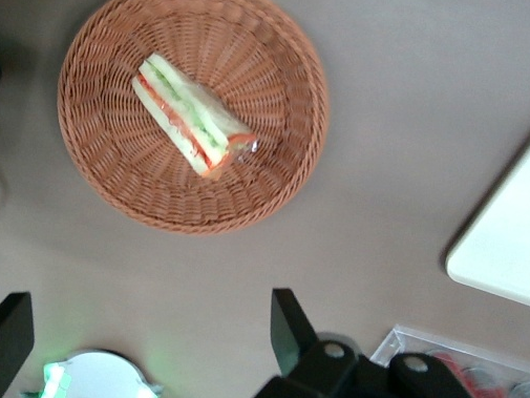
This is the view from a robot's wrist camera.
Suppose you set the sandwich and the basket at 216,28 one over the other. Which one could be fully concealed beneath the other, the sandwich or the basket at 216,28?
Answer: the sandwich
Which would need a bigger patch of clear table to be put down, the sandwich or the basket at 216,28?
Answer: the basket
